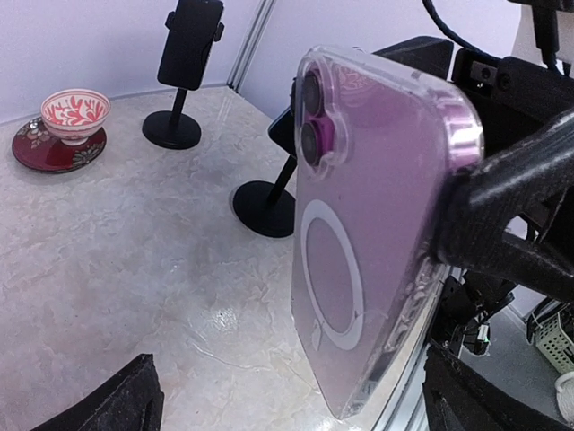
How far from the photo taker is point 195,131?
0.557 meters

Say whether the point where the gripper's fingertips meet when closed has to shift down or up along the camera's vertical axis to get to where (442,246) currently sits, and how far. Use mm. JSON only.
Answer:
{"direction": "up", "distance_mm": 45}

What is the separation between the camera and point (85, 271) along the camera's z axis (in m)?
0.303

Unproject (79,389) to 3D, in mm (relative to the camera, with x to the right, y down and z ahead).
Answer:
(-193, 160, 217)

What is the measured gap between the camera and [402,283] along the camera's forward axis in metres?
0.065

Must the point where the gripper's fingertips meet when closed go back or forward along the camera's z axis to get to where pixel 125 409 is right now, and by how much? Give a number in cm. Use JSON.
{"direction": "back", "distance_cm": 2.5}

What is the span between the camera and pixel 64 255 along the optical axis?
30.1 centimetres

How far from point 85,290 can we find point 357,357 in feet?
1.027

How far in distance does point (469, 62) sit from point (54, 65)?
2.034 feet

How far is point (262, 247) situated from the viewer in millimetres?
445

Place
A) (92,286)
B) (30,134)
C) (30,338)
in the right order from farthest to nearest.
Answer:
(30,134), (92,286), (30,338)

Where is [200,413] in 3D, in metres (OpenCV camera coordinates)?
(-0.084, 0.189, 0.256)

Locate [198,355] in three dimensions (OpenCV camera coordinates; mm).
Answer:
(-93, 144, 299)

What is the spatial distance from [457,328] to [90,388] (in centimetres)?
52.6

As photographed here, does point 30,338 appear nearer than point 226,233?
Yes

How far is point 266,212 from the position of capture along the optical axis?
48.1 centimetres

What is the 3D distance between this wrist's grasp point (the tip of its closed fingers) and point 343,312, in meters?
0.026

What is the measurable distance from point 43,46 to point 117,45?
158mm

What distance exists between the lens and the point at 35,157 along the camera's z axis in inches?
14.07

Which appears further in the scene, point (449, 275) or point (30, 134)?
point (449, 275)

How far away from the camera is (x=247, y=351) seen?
0.325 m

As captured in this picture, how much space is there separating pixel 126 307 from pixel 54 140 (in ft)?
1.019

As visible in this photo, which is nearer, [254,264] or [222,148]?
[254,264]

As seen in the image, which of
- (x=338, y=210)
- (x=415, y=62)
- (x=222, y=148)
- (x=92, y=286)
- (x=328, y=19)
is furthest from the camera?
(x=328, y=19)

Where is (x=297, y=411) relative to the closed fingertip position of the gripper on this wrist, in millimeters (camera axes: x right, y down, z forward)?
(9, 158, 200)

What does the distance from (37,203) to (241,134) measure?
42.4 centimetres

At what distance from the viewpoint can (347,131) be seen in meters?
0.076
